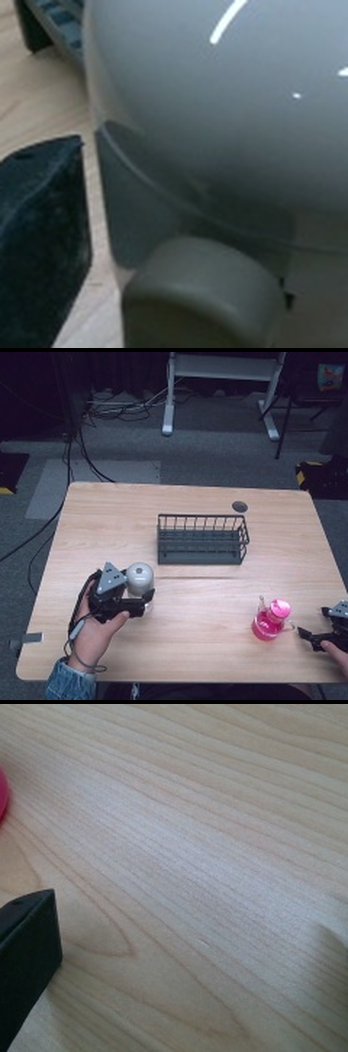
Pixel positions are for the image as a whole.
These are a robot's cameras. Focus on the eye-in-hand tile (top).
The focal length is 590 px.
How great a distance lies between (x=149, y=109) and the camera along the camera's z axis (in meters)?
0.063

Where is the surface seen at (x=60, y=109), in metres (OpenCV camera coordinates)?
(-0.052, -0.030, 0.283)

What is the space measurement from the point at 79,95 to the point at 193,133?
0.237 meters

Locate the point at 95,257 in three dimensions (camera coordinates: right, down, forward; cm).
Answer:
(-2.9, 3.2, 22.9)

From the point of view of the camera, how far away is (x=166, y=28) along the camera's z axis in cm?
6.0

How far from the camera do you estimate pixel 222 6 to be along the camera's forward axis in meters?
0.058

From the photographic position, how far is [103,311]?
213mm

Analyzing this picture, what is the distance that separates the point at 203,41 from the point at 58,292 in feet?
0.166

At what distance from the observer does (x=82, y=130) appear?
275mm

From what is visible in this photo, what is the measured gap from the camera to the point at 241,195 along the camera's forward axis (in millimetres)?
56

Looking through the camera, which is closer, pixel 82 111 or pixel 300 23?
pixel 300 23

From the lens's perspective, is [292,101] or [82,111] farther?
[82,111]

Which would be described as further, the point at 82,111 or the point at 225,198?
the point at 82,111

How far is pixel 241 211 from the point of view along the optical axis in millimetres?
55

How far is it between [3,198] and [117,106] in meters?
0.032

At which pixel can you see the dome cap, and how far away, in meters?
[338, 47], 0.048 meters

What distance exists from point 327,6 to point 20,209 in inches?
1.98

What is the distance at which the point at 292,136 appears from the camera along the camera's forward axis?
48 mm
